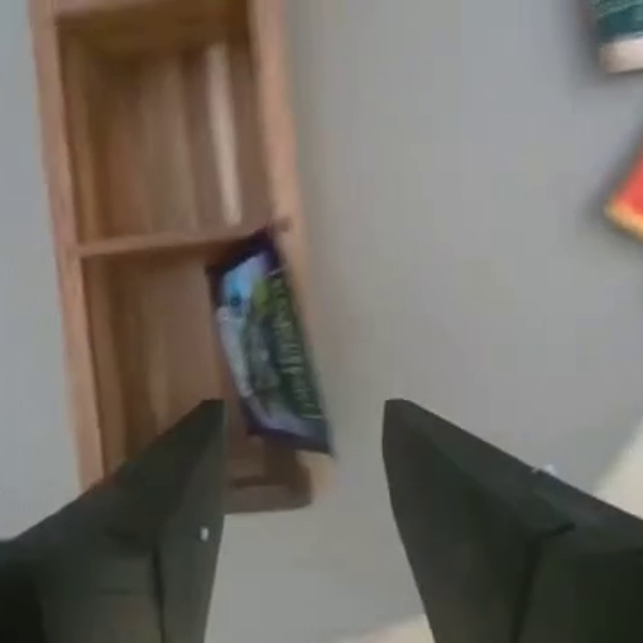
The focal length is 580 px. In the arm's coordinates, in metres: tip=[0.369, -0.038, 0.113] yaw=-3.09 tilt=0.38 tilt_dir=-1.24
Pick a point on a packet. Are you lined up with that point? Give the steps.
Packet: at (258, 322)
Going straight down, the gripper lands at: (314, 392)
Gap right in the picture ≈ -0.017 m
Gap up in the picture ≈ 0.019 m
Picture right, in the arm's axes = (cos(yaw), sin(yaw)) = (cos(-3.09), sin(-3.09)) = (-0.999, -0.052)
Picture up, in the arm's axes = (-sin(yaw), cos(yaw)) = (0.052, -0.999)
Move = gap right · picture right + gap up · picture up = -0.017 · (-0.999, -0.052) + 0.019 · (0.052, -0.999) = (0.018, -0.018) m
New position = tip + move = (0.369, -0.038) + (0.018, -0.018) = (0.387, -0.056) m
Length of the move = √(0.018² + (-0.018)²) = 0.025 m
Lined up (within 0.02 m)? 0.025 ≥ 0.02, so no
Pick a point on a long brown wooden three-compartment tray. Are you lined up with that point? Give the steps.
Long brown wooden three-compartment tray: at (163, 83)
Going straight down, the gripper lands at: (314, 392)
Gap right in the picture ≈ -0.058 m
Gap up in the picture ≈ 0.110 m
Picture right, in the arm's axes = (cos(yaw), sin(yaw)) = (cos(-3.09), sin(-3.09)) = (-0.999, -0.052)
Picture up, in the arm's axes = (-sin(yaw), cos(yaw)) = (0.052, -0.999)
Move = gap right · picture right + gap up · picture up = -0.058 · (-0.999, -0.052) + 0.110 · (0.052, -0.999) = (0.064, -0.107) m
New position = tip + move = (0.369, -0.038) + (0.064, -0.107) = (0.433, -0.145) m
Length of the move = √(0.064² + (-0.107)²) = 0.125 m
Lined up (within 0.02 m)? 0.125 ≥ 0.02, so no
